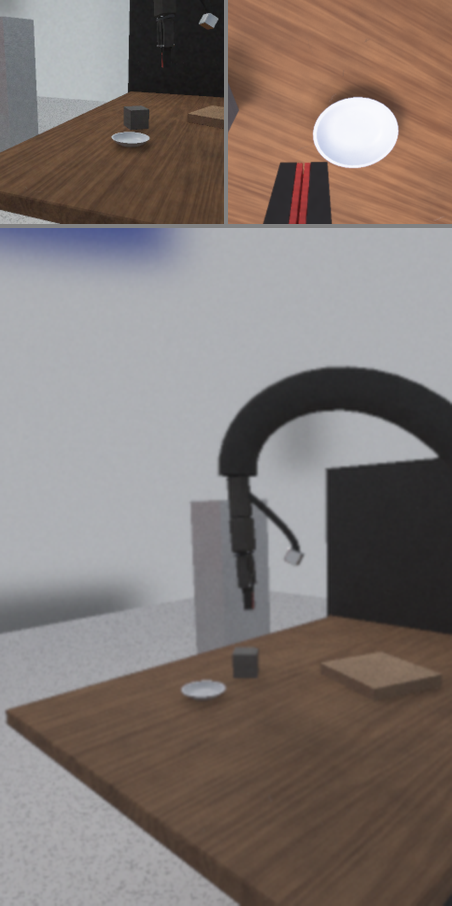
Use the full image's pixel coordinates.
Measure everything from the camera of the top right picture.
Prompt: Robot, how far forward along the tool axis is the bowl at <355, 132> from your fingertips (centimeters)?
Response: 14.8cm

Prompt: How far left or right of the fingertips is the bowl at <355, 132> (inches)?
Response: right 1.3in

